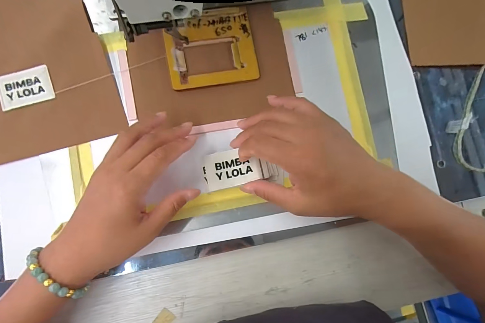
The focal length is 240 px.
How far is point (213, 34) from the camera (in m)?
0.290
